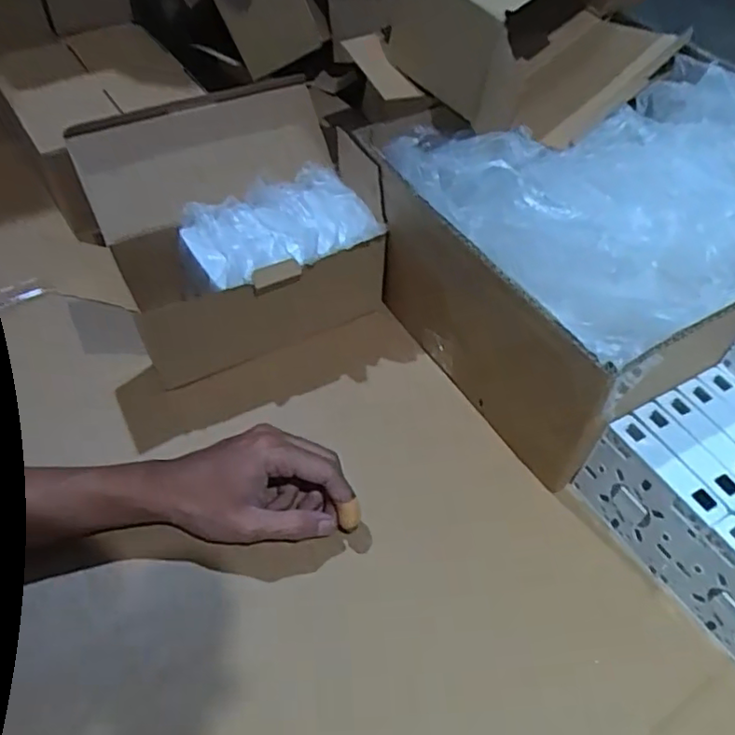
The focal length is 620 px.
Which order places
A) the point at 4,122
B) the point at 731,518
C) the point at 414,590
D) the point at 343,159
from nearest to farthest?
the point at 731,518
the point at 414,590
the point at 343,159
the point at 4,122

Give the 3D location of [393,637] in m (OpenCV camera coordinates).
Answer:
(0.017, 0.182, 0.414)

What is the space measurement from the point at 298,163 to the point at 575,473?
1.164ft

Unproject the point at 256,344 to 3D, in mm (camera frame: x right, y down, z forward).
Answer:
(-95, -20, 526)

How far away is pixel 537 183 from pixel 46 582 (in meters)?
0.433

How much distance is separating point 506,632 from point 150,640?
0.237 metres

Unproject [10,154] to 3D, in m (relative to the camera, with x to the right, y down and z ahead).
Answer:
(-0.387, -0.231, 0.668)

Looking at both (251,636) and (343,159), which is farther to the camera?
(343,159)

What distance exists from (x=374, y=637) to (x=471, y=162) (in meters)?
0.350

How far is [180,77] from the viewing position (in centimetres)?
65.9

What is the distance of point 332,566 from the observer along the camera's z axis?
0.436 meters

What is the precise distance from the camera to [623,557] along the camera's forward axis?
1.471 feet

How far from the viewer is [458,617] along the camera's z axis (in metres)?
0.419

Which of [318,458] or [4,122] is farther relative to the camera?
[4,122]

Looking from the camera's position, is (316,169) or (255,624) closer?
(255,624)

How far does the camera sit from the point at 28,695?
0.375 m

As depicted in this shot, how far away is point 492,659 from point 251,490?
194 mm

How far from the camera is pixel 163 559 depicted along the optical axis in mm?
433

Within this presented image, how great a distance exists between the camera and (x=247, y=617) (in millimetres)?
416

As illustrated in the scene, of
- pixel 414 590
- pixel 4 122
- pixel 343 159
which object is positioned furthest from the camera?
pixel 4 122

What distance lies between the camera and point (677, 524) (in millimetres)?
402

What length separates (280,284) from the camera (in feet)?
1.607

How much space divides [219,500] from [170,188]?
0.892 feet
